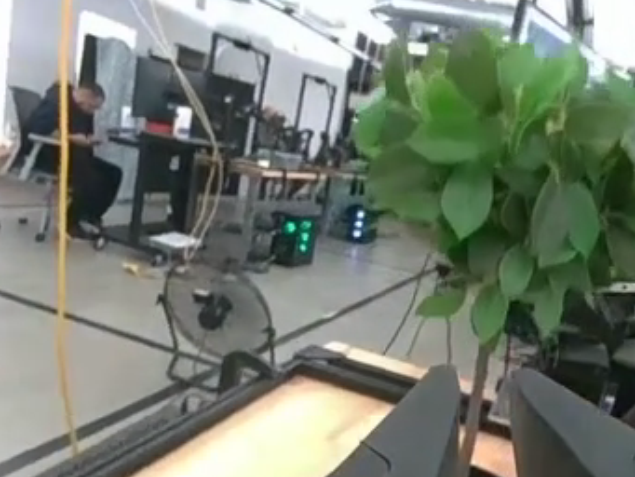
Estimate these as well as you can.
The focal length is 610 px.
Has pixel 449,56 got more than 0.1 m of space between it and the camera?
yes

checking depth order, pixel 246,390 or pixel 535,476 nearer the camera?
pixel 535,476

Measure pixel 298,56 to pixel 449,56, straight line. Give it in m.
approximately 5.166 m

Guess how far pixel 377,401 is from the lens. Give it in m.
approximately 0.780 m

